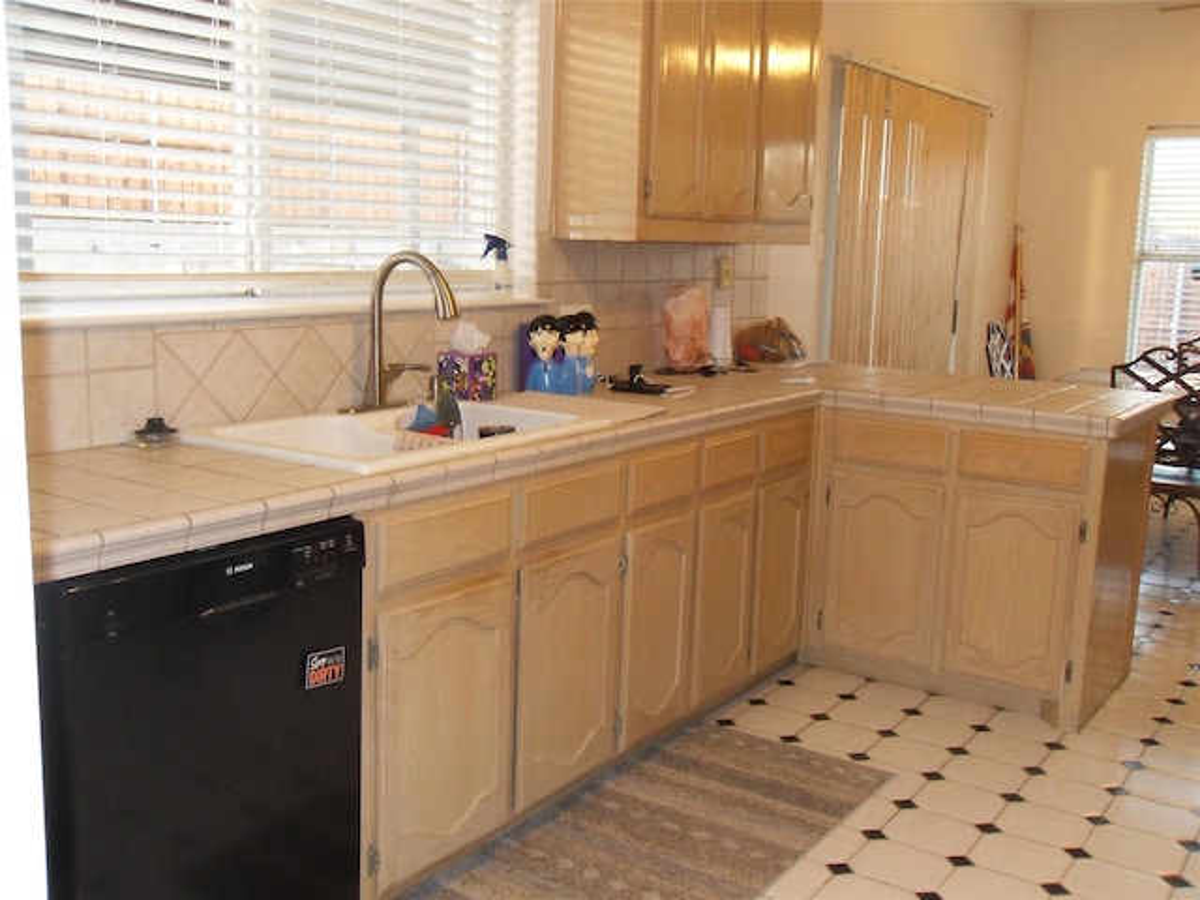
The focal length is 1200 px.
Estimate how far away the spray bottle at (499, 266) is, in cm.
340.0
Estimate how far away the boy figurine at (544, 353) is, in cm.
325.2
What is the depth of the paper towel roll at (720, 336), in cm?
403.1
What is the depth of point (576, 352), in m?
3.27
